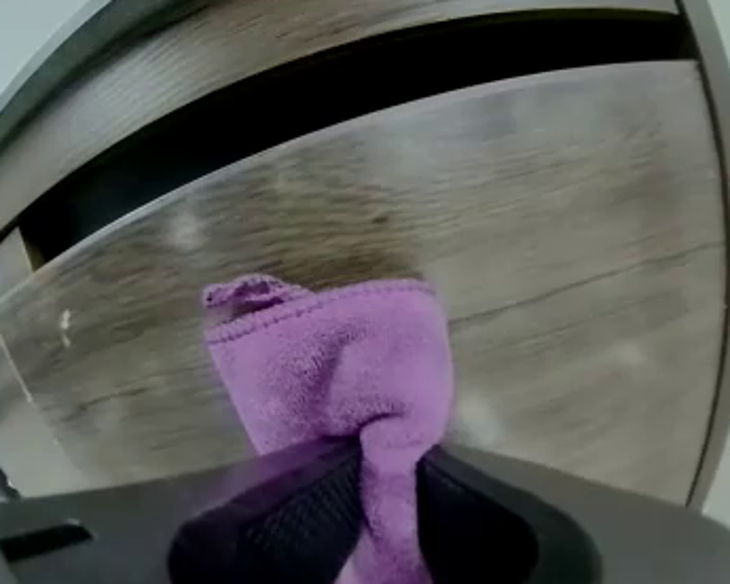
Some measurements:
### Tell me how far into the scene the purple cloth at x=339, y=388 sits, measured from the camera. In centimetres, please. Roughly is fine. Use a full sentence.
Along the camera's viewing axis, the purple cloth at x=339, y=388 is 10 centimetres out.

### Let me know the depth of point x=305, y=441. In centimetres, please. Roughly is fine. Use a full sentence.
In camera coordinates, point x=305, y=441 has a depth of 11 centimetres.

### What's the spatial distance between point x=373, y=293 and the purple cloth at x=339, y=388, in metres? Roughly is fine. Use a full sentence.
The segment joining point x=373, y=293 and the purple cloth at x=339, y=388 has a length of 0.03 metres.

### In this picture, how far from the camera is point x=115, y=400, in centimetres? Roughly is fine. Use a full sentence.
The estimated depth of point x=115, y=400 from the camera is 13 centimetres.

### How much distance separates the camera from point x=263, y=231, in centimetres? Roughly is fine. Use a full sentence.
Looking through the camera, point x=263, y=231 is about 10 centimetres away.

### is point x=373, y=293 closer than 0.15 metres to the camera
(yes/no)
Yes.

